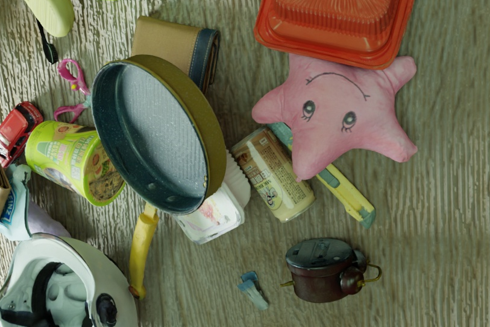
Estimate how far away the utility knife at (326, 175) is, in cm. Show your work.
Opposite edges: (278, 122), (373, 222)
Actual span across the line of sight: about 17.5 cm
Span in pixels = sqrt((373 - 278)^2 + (222 - 122)^2) = 138 px
Focal length: about 550 px
Depth = focal length * actual span / span in pixels = 550 * 17.5 / 138 = 69.7 cm
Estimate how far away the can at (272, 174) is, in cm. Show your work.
Opposite edges: (247, 136), (300, 214)
Actual span across the line of sight: about 12.1 cm
Span in pixels = sqrt((300 - 247)^2 + (214 - 136)^2) = 94 px
Depth = focal length * actual span / span in pixels = 550 * 12.1 / 94 = 70.8 cm
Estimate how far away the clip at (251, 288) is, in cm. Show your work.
Opposite edges: (246, 272), (262, 310)
Actual span across the line of sight: about 5.7 cm
Span in pixels = sqrt((262 - 246)^2 + (310 - 272)^2) = 41 px
Depth = focal length * actual span / span in pixels = 550 * 5.7 / 41 = 76.5 cm
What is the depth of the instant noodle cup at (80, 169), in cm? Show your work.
Opposite edges: (30, 134), (124, 186)
Actual span across the line of sight: about 15.2 cm
Span in pixels = sqrt((124 - 30)^2 + (186 - 134)^2) = 107 px
Depth = focal length * actual span / span in pixels = 550 * 15.2 / 107 = 78.1 cm
